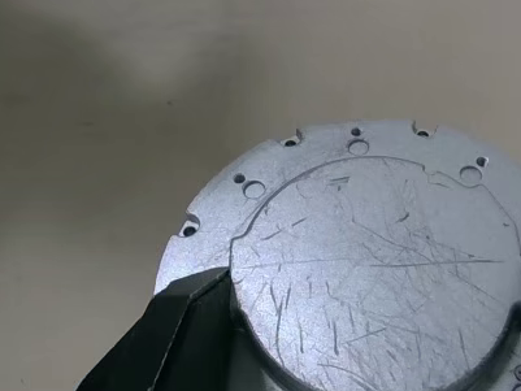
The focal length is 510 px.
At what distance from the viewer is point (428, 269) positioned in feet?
0.305

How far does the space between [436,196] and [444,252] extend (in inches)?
0.47

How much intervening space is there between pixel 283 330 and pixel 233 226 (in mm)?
24

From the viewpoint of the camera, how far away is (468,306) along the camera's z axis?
3.46 inches

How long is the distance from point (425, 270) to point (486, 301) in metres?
0.012

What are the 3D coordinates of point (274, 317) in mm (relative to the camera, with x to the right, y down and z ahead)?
(3, 22, 92)

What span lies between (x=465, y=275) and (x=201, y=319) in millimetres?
49

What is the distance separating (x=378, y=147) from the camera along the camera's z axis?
10.8cm

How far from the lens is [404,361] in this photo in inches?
3.29

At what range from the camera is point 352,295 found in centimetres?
9.2

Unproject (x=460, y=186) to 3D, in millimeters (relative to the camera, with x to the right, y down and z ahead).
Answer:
(41, -2, 101)

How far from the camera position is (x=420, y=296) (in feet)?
0.296

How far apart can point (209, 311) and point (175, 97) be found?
4.27 inches

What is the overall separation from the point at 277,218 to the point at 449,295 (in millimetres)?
36

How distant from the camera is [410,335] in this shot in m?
0.086

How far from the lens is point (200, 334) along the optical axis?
0.081 metres

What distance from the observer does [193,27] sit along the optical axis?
194 millimetres

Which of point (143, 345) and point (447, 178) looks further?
point (447, 178)

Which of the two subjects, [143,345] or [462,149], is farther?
[462,149]

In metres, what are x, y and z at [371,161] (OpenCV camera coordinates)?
(0.023, -0.007, 0.106)
